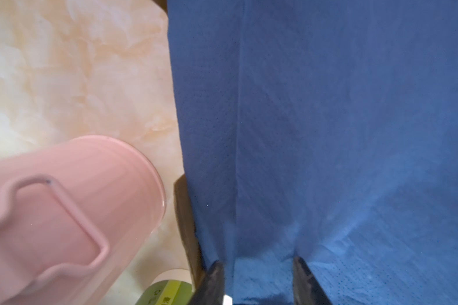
hand lateral shift for the navy paper napkin at pixel (x=379, y=128) - Right by 5.2 centimeters.
sideways alignment to the pink metal cup at pixel (x=61, y=209) - Left by 8.6 centimeters.
the navy paper napkin at pixel (x=379, y=128) forward offset from the jaw tips along the gripper's axis - 2.0 centimeters.
the navy paper napkin at pixel (x=379, y=128) vertical alignment error from the gripper axis, hand camera - Up by 6.1 centimeters.
fingers-to-pink metal cup at pixel (x=61, y=209) vertical offset, gripper frame - Up by 3.1 centimeters.
